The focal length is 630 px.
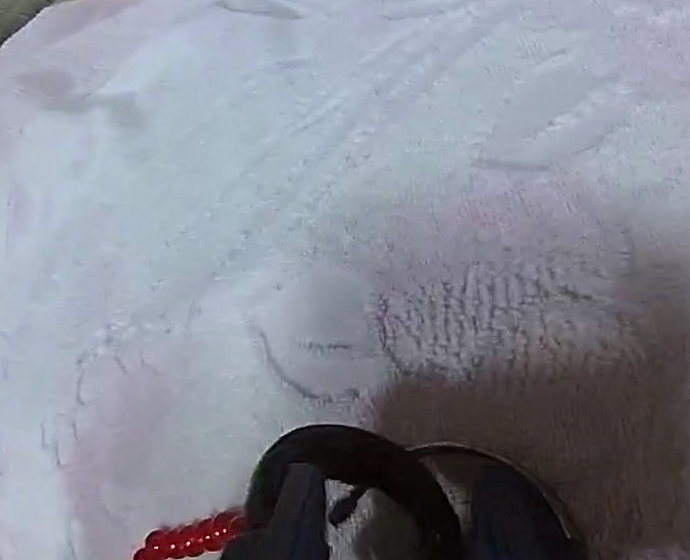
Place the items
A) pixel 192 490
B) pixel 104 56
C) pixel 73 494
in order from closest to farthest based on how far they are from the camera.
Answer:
pixel 192 490 → pixel 73 494 → pixel 104 56

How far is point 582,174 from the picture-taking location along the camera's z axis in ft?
0.44

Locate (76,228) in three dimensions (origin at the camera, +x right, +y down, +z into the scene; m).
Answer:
(-0.153, -0.031, 0.338)

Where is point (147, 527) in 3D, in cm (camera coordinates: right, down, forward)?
(-6.7, 8.1, 19.2)

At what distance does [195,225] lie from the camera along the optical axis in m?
0.24

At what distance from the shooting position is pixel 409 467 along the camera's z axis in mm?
128

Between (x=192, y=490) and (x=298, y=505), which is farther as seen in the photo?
(x=192, y=490)

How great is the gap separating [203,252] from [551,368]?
0.14 meters

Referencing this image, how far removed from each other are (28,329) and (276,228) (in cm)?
22.0

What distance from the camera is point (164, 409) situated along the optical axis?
0.20 m

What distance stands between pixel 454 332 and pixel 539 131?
0.176 ft

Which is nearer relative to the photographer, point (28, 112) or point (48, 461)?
point (48, 461)

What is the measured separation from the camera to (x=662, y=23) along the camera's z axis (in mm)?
138

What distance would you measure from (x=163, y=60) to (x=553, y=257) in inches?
11.68

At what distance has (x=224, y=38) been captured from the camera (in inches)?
11.92

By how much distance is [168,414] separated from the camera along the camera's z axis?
0.651 ft

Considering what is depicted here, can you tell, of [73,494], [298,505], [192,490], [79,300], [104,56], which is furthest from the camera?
[104,56]

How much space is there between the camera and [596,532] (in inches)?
4.13

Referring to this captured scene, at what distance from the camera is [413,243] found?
0.16 metres

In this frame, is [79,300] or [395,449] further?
[79,300]

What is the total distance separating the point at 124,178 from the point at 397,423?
23.1cm

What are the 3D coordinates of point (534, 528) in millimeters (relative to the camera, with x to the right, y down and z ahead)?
(30, 39, 92)

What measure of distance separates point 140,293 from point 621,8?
200mm
